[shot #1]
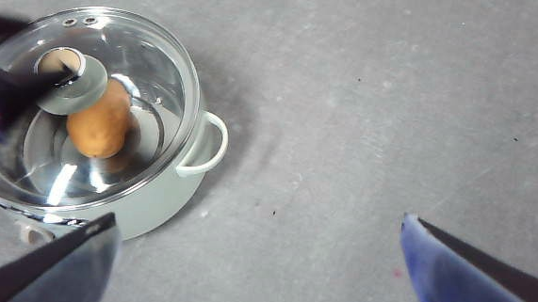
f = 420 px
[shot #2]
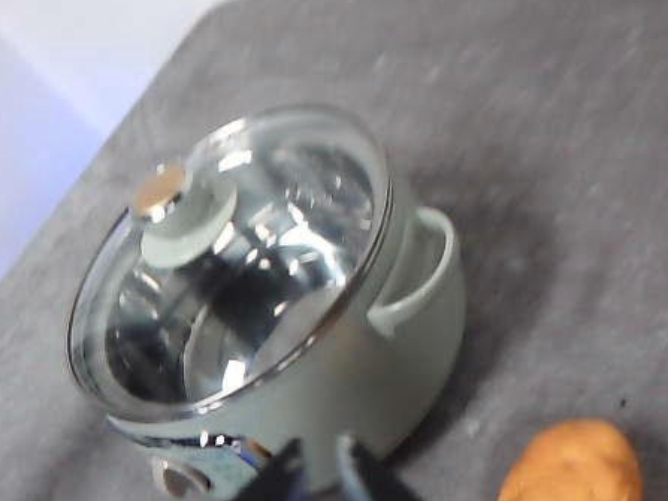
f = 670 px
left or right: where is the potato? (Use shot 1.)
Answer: left
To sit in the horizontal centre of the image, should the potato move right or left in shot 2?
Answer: left
